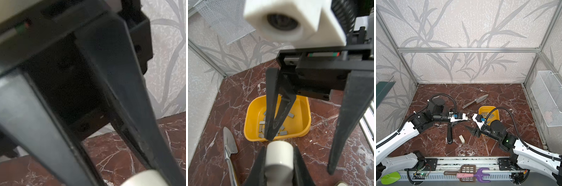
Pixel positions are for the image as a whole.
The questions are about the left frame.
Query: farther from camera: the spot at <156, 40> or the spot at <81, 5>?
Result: spot at <156, 40>
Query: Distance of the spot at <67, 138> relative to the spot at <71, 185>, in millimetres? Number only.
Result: 16
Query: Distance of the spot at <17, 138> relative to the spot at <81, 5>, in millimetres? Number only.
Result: 56
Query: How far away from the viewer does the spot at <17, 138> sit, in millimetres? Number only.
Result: 90
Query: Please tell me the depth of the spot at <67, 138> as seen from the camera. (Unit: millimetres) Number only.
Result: 88
